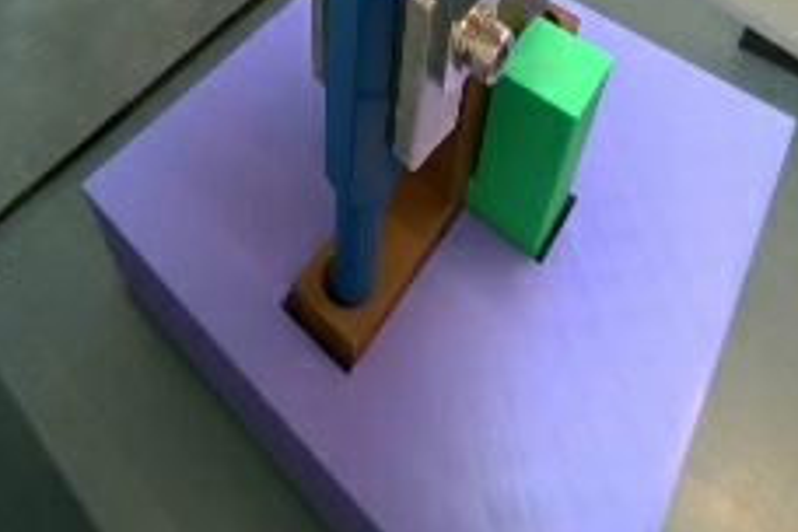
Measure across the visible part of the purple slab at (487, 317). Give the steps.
Physical span ≈ 24.6 cm
Opposite edges: (88, 184), (706, 390)
Apparent span = √((706 − 88)² + (390 − 184)²) = 651 px
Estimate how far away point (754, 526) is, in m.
0.21
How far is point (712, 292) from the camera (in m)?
0.20
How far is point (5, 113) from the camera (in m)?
0.29
